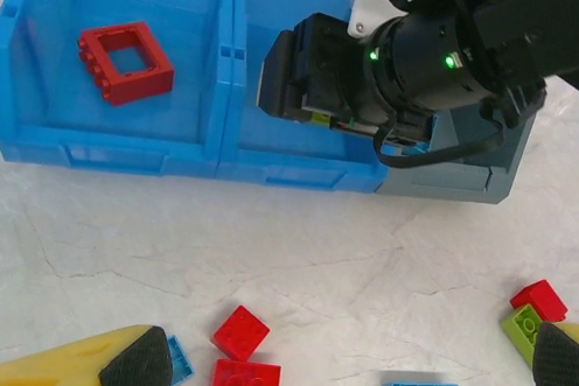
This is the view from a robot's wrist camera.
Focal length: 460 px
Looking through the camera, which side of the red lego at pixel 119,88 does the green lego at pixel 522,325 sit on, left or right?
Right.

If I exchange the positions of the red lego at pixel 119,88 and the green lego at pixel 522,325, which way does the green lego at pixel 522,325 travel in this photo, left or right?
Left.

